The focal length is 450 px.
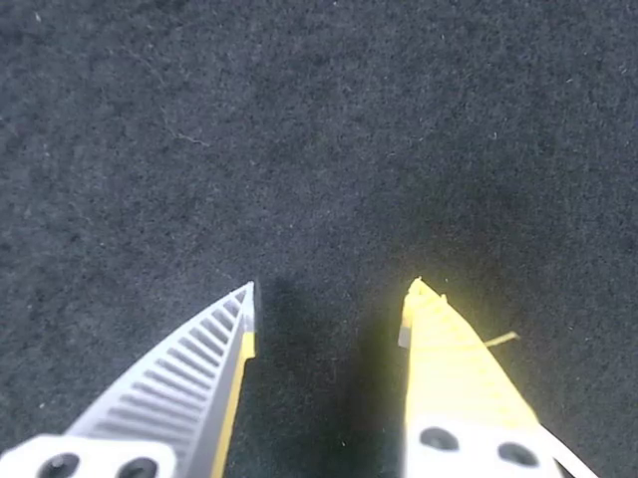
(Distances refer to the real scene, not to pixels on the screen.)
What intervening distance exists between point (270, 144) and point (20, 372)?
0.324 ft

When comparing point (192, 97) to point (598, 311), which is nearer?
point (192, 97)

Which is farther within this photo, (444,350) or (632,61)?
(632,61)

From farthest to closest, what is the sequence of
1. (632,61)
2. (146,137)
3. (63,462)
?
(632,61)
(146,137)
(63,462)

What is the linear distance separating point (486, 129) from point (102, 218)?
4.99 inches

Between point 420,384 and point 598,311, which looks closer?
point 420,384

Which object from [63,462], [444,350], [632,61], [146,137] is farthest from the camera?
[632,61]

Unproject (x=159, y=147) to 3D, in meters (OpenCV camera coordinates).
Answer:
(-0.047, -0.027, 0.134)

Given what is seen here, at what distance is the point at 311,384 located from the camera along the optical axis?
148 millimetres

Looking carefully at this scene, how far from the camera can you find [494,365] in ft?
0.31

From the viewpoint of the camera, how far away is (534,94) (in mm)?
157

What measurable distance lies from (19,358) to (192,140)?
0.08 meters

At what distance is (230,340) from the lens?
104mm

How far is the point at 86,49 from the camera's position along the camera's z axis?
0.422ft

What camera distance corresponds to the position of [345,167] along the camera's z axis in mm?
146

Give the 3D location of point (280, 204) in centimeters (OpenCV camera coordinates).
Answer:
(-1.2, -1.1, 14.2)

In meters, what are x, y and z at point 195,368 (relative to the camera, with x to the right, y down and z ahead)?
(-0.025, 0.027, 0.094)

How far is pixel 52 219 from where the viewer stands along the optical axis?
0.13m

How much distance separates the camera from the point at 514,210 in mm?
158

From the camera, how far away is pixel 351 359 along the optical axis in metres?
0.15

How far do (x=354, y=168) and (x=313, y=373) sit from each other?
0.07 m

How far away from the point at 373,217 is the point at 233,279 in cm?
4.9
